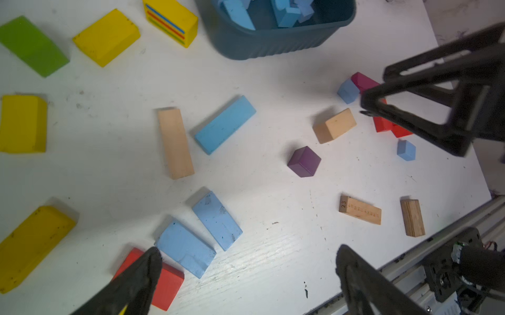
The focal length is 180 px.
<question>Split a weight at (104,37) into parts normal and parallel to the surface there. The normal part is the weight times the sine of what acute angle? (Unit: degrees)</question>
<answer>90°</answer>
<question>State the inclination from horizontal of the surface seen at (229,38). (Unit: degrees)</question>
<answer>82°</answer>
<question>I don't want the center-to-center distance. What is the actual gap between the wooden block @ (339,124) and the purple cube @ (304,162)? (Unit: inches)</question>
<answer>1.6 in</answer>
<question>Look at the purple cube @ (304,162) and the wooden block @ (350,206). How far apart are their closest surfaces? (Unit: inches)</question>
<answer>3.0 in</answer>
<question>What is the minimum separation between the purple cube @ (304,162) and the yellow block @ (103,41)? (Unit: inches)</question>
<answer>9.4 in</answer>
